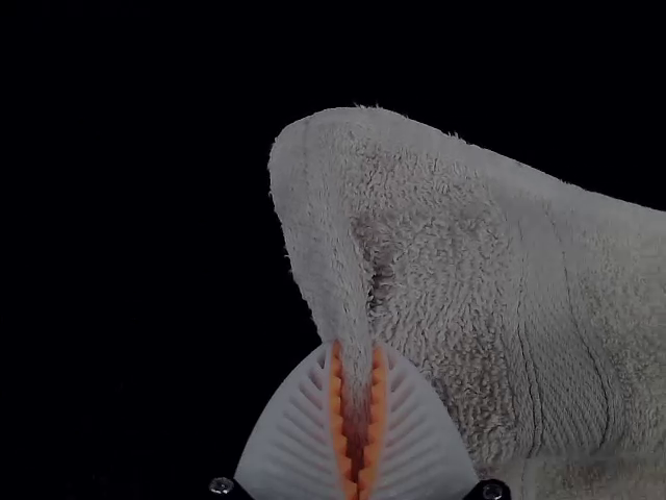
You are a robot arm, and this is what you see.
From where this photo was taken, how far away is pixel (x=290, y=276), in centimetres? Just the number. 20.7
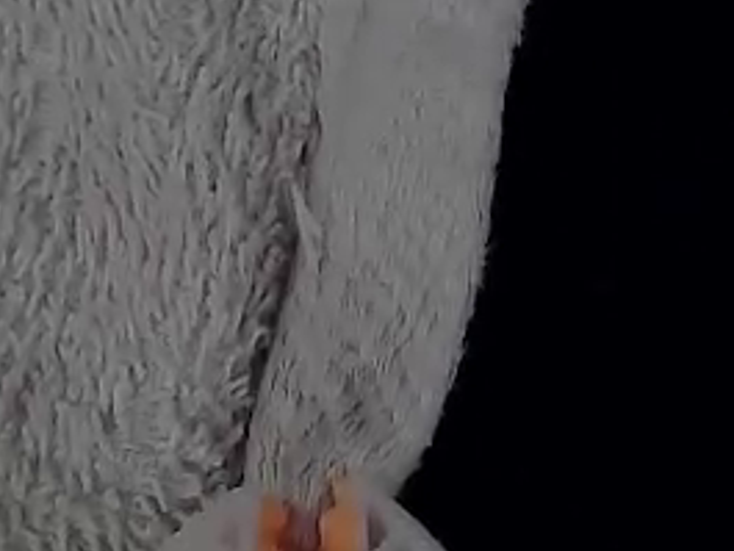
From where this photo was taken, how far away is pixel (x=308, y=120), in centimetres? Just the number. 12.8
